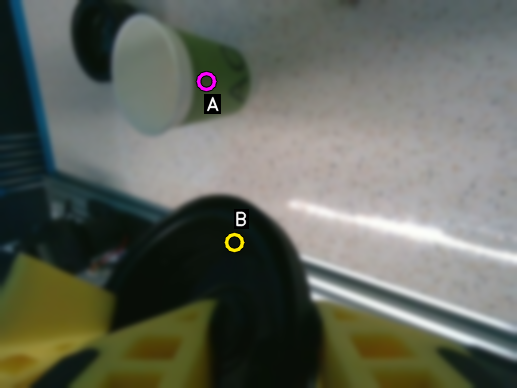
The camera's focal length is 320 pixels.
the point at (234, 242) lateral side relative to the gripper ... Left.
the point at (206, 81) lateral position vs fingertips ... 0.044 m to the left.
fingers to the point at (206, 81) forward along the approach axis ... 0.192 m.
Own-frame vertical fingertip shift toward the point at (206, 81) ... Up.
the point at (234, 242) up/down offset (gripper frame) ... 0.004 m up.
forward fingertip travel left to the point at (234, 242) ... 0.031 m.
